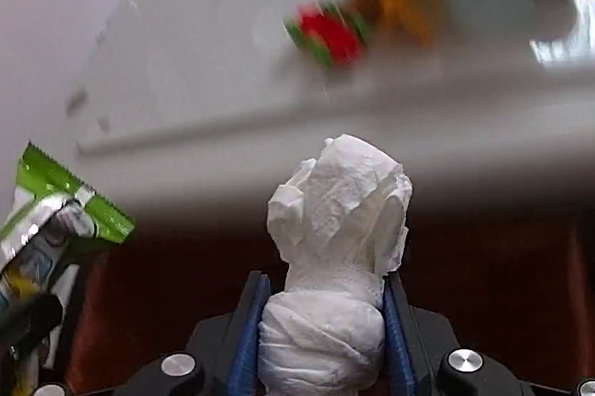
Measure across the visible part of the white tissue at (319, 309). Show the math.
Actual size: about 2.8 cm
Edge pixels: (266, 303), (382, 316)
Apparent size = sqrt((382 - 266)^2 + (316 - 303)^2) = 117 px
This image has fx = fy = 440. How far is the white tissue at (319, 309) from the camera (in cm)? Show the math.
Distance from the camera = focal length * actual size / apparent size = 440 * 2.8 / 117 = 10.5 cm
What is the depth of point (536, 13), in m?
0.267
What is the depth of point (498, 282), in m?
0.287
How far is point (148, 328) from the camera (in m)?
0.340
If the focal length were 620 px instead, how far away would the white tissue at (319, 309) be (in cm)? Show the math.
Distance from the camera = focal length * actual size / apparent size = 620 * 2.8 / 117 = 14.8 cm
